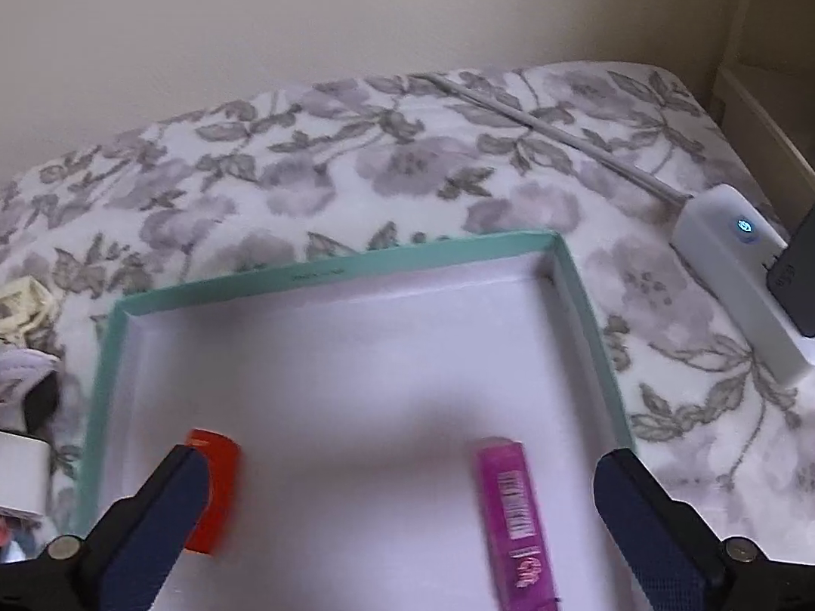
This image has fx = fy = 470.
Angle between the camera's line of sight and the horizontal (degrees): 56 deg
